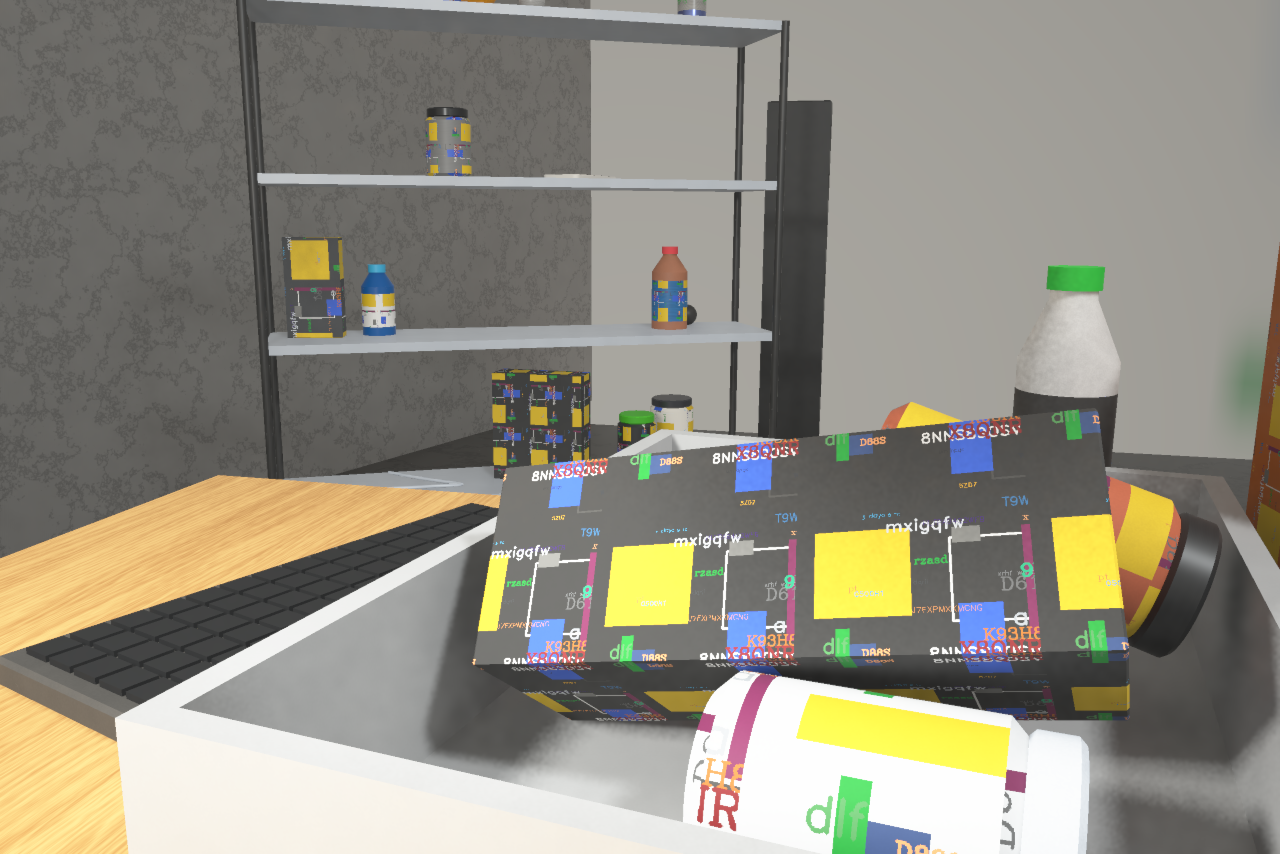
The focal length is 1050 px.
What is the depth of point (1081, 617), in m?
0.290
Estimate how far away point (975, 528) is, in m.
0.313
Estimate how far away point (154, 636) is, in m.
0.466
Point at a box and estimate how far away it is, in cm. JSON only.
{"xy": [817, 572], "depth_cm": 32.6}
